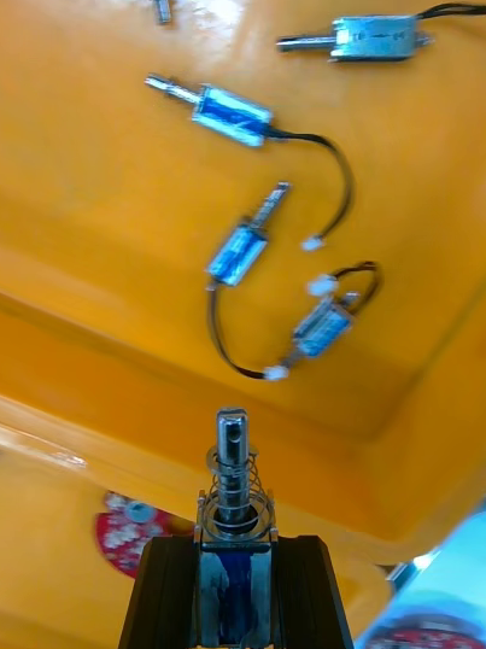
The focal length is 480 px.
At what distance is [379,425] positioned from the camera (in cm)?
26.9

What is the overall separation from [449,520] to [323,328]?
10.2cm

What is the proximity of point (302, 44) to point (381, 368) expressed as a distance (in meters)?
0.158

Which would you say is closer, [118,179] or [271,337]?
[118,179]

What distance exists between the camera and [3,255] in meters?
0.237

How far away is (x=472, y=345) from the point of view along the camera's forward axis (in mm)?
226

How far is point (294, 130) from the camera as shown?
0.206 m

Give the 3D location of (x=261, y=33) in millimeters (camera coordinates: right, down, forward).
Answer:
(7, -118, 191)

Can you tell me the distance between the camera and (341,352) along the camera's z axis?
251 millimetres

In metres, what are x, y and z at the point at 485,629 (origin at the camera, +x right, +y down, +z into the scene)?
(0.174, 0.218, 0.336)

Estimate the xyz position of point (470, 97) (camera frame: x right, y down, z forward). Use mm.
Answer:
(95, -95, 197)

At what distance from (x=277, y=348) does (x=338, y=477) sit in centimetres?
7.3

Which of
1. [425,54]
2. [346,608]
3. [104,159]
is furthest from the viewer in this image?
[346,608]

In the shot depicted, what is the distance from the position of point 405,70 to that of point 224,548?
0.634 ft

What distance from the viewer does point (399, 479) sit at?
23.7cm

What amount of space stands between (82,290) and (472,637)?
0.342 m

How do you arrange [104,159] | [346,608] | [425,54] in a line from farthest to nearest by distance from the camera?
[346,608], [104,159], [425,54]

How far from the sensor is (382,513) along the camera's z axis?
0.758 feet

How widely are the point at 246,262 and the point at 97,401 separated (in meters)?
0.093

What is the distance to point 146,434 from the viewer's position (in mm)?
211

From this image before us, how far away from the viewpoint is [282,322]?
0.805 ft

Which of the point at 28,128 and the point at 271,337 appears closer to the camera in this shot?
the point at 28,128
